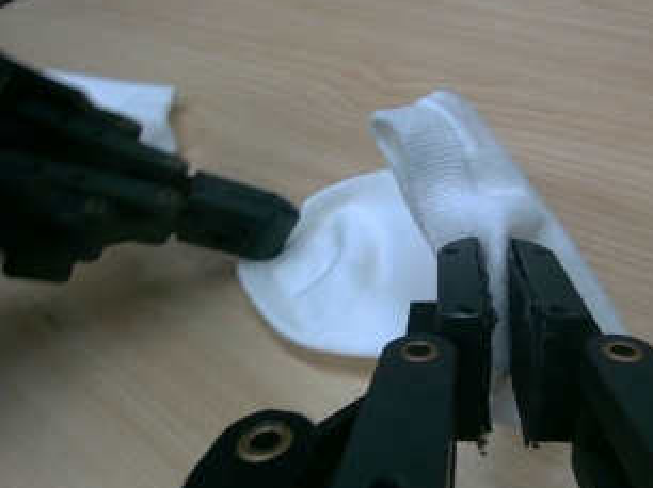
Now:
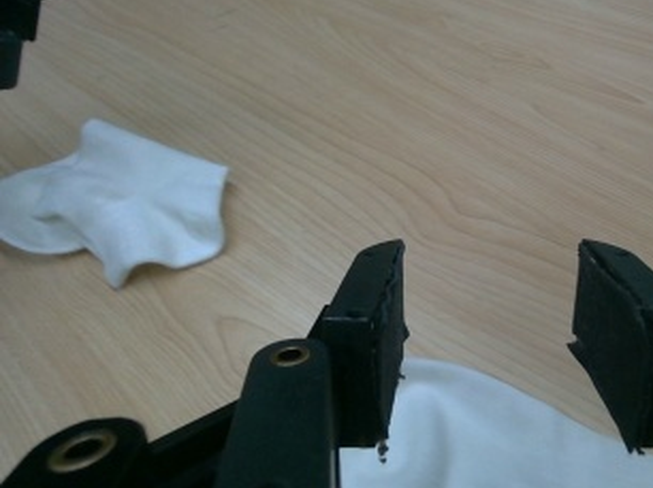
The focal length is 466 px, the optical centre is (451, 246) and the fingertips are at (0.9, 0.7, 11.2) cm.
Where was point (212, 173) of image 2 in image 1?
[159, 93]
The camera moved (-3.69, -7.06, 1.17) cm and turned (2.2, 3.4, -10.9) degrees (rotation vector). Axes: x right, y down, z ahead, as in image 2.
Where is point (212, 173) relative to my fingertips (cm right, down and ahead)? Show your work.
Match in image 1: (159, 93)
Lens distortion: small
With the camera's turn undone = (159, 93) rotated by (-2.2, -3.4, 10.9) degrees = (158, 51)
Shift in y = 51 - 173 = -122 px
Pixels from centre = 51 - 246 = -195 px
Depth = (focal length * move down - pixels from centre * move ahead) / shift = (466 * (-7.06) - (-195) * 1.17) / (-122) = (-3289.96 - (-228.15)) / (-122) = -3061.81 / (-122) = 25.1 cm
Right of the camera = (x - centre x) * depth / focal length = (212 - 451) * 25.1 / 466 = -12.9 cm
Down from the camera = (y - centre y) * depth / focal length = (173 - 246) * 25.1 / 466 = -3.9 cm
From the fingertips = (right, down, depth) - fingertips = (-12.9, -3.9, 25.1) - (0.9, 0.7, 11.2) = (-13.8, -4.6, 13.9) cm
Between the fingers? no
